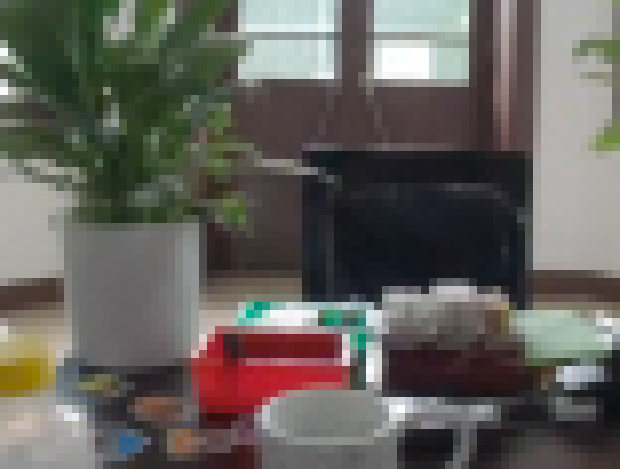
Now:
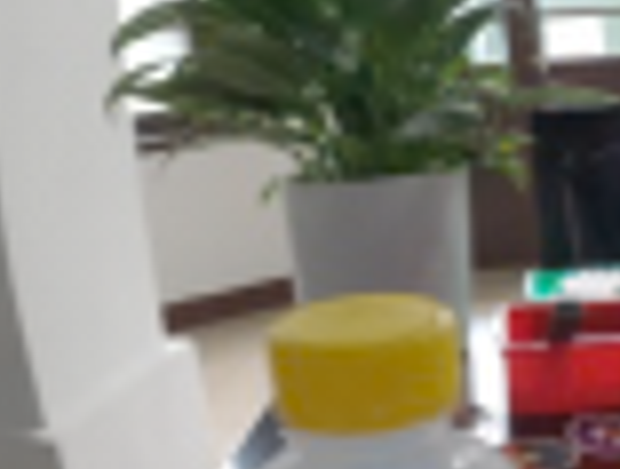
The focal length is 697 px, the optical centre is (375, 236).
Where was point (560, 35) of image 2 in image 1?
[390, 59]
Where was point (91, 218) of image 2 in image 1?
out of view
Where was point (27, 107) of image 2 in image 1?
out of view
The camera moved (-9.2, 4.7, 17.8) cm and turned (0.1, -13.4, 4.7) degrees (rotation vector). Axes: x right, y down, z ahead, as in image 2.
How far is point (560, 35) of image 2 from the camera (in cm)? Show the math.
Same point in image 1: (390, 59)
Lens distortion: too large to triangulate
Depth by eye ≈ 346.4 cm
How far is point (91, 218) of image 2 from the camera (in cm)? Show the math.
Same point in image 1: out of view, so can't triangulate
Depth by eye ≈ 129.4 cm
